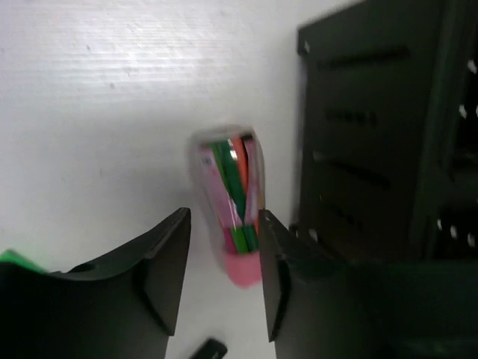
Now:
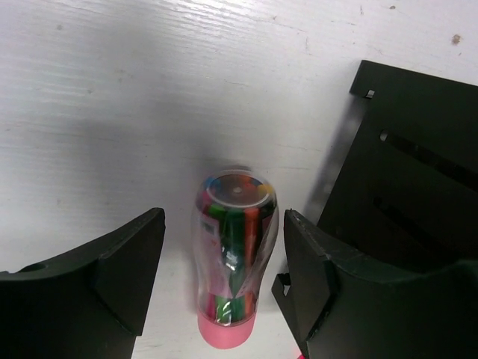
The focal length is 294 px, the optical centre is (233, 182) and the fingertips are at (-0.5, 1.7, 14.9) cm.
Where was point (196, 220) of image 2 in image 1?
[201, 161]
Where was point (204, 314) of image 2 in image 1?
[226, 252]
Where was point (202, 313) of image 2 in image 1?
[224, 252]
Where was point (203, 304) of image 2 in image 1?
[222, 242]
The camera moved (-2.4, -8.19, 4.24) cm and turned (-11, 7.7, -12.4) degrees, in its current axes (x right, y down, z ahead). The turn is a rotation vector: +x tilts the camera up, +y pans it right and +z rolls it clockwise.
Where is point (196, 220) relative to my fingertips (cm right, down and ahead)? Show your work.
Same point in image 1: (201, 161)
Lens distortion: small
Corrected for the turn = (201, 161) rotated by (11, -7.7, 12.4) degrees = (170, 91)
Disparity in y = 91 − 220 = -129 px
Pixels from centre = 91 − 182 = -91 px
Depth = (focal length × move down − pixels from centre × move ahead) ÷ disparity = (294 × (-8.19) − (-91) × 4.24) ÷ (-129) = (-2407.86 − (-385.84)) ÷ (-129) = -2022.02 ÷ (-129) = 15.7 cm
Right of the camera = (x − centre x) × depth ÷ focal length = (196 − 233) × 15.7 ÷ 294 = -2.0 cm
Down from the camera = (y − centre y) × depth ÷ focal length = (220 − 182) × 15.7 ÷ 294 = 2.0 cm
Offset = (right, down, depth) − fingertips = (-2.0, 2.0, 15.7) − (-0.5, 1.7, 14.9) = (-1.5, 0.3, 0.8) cm
Between the fingers? yes
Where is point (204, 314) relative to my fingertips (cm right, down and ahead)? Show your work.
Same point in image 1: (226, 252)
Lens distortion: small
Corrected for the turn = (226, 252) rotated by (11, -7.7, 12.4) degrees = (178, 188)
Disparity in y = 188 − 314 = -126 px
Pixels from centre = 188 − 182 = 6 px
Depth = (focal length × move down − pixels from centre × move ahead) ÷ disparity = (294 × (-8.19) − 6 × 4.24) ÷ (-126) = (-2407.86 − 25.44) ÷ (-126) = -2433.3 ÷ (-126) = 19.3 cm
Right of the camera = (x − centre x) × depth ÷ focal length = (204 − 233) × 19.3 ÷ 294 = -1.9 cm
Down from the camera = (y − centre y) × depth ÷ focal length = (314 − 182) × 19.3 ÷ 294 = 8.7 cm
Offset = (right, down, depth) − fingertips = (-1.9, 8.7, 19.3) − (-0.5, 1.7, 14.9) = (-1.4, 7.0, 4.4) cm
Between the fingers? no
